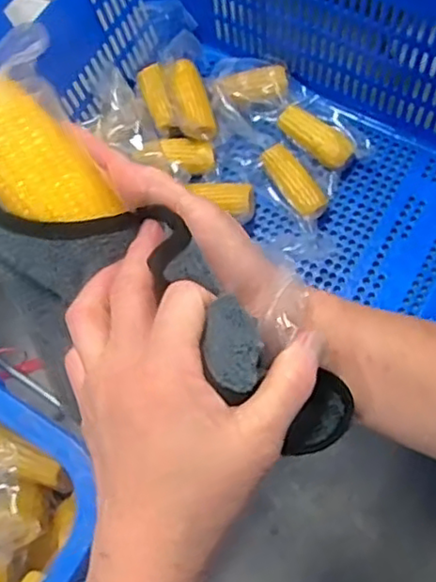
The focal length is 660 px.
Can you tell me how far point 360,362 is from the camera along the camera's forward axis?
324 mm

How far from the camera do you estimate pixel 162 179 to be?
326 mm

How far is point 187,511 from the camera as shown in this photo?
0.268 meters

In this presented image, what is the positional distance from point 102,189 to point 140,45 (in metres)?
0.667

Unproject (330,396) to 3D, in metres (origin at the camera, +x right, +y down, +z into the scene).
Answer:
(0.056, 0.052, 0.325)

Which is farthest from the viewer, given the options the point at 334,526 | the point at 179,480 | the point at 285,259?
the point at 285,259

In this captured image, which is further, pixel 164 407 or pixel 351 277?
pixel 351 277

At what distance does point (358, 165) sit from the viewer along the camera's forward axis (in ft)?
2.957

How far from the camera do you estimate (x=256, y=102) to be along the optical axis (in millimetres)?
889

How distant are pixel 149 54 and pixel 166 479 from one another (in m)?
0.803

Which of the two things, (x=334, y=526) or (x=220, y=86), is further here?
(x=220, y=86)

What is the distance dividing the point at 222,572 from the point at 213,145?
537mm

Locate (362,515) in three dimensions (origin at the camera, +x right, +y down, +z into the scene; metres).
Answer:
(0.170, 0.264, 0.772)

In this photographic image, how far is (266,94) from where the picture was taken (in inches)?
34.83

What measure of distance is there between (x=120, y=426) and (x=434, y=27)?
24.94 inches

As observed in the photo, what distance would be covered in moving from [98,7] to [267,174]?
0.301 metres

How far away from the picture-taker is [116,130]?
0.881m

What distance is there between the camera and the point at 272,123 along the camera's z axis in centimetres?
89.7

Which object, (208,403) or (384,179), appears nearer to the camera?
(208,403)

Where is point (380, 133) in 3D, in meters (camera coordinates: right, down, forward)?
(0.228, -0.221, 0.902)

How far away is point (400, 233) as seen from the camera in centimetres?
86.6

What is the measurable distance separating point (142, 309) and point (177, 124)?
0.630m

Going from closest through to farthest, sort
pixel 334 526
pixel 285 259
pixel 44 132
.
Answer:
1. pixel 44 132
2. pixel 334 526
3. pixel 285 259
